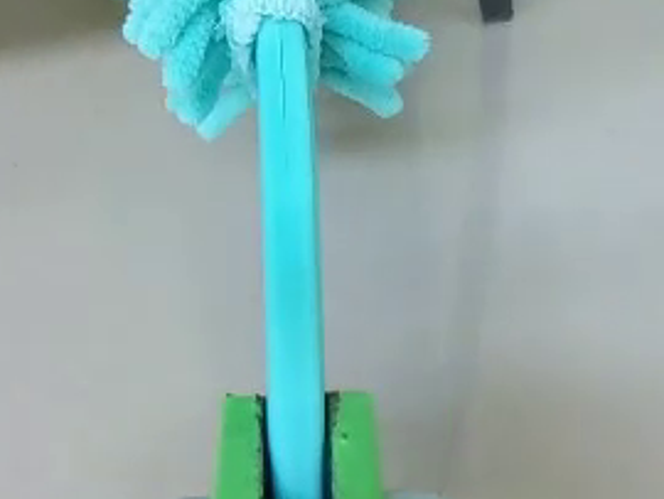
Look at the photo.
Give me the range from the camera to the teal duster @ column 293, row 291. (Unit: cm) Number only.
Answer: 13.7
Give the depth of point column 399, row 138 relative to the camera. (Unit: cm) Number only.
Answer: 30.8
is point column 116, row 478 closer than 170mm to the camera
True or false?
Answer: False
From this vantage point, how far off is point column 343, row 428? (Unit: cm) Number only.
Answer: 13.3
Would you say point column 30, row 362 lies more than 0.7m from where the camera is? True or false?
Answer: False
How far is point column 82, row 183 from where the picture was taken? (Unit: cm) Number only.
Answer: 34.6
